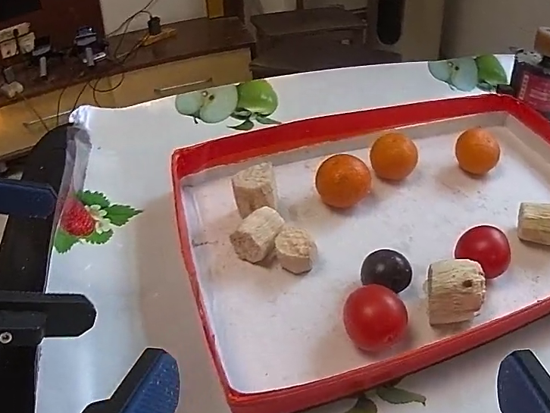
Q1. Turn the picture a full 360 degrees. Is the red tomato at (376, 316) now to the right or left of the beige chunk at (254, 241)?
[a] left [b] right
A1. b

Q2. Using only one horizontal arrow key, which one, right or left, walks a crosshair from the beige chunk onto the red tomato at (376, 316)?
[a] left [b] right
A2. b

